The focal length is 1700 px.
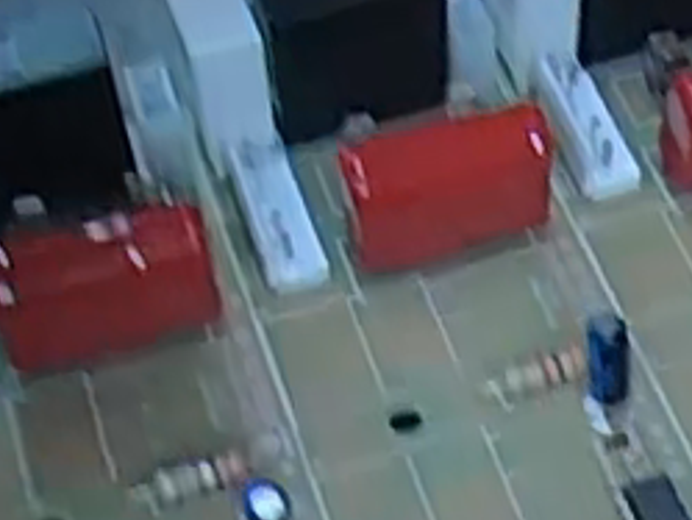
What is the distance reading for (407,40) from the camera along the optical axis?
23.5 cm

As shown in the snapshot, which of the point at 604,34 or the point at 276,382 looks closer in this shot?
the point at 276,382

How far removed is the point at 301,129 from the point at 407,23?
2.1 cm

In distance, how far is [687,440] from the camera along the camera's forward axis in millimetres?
207

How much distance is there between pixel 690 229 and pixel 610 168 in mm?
14

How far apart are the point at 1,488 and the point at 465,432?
0.057m

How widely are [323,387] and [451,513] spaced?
24 mm

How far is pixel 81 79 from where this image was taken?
0.711 feet

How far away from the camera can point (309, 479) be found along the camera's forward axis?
0.682 feet

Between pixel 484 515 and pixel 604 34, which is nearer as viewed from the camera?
pixel 484 515

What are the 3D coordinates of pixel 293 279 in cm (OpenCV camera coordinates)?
(-0.7, 0.3, 22.3)

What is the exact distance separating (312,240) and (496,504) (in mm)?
44

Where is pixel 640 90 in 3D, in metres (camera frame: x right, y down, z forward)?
(0.043, -0.025, 0.243)

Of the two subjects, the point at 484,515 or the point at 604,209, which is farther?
the point at 604,209

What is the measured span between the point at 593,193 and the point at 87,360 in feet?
0.232

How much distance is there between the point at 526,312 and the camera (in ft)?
0.722

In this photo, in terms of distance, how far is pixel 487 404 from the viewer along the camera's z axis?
211mm

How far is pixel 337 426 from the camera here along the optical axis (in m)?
0.212

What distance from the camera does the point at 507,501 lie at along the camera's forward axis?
0.668 ft

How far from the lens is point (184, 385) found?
0.711ft

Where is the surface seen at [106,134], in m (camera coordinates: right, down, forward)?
(-0.031, -0.016, 0.222)
